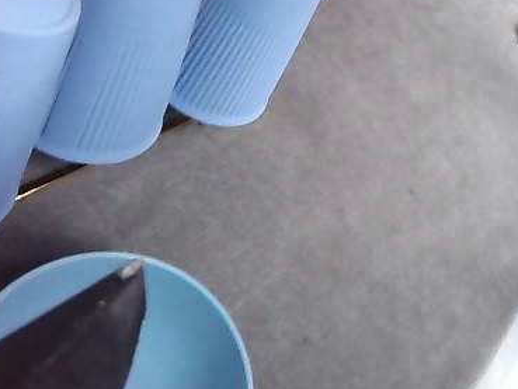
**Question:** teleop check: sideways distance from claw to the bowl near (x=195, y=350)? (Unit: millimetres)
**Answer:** 76 mm to the left

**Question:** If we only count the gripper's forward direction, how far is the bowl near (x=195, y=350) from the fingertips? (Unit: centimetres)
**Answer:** 14.2 cm

